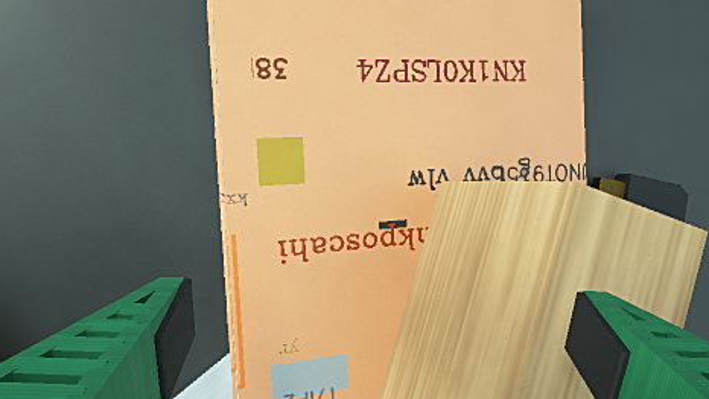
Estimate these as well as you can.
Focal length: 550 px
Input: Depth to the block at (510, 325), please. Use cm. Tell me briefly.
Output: About 12.7 centimeters from the camera.
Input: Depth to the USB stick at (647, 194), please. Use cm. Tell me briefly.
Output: About 21.6 centimeters from the camera.
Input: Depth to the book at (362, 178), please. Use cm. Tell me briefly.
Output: About 16.8 centimeters from the camera.
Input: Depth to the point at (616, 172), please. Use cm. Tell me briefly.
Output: About 22.1 centimeters from the camera.
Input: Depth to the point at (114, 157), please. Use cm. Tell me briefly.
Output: About 15.9 centimeters from the camera.
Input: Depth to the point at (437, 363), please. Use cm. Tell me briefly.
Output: About 14.9 centimeters from the camera.
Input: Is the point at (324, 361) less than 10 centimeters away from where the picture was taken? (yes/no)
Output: No.
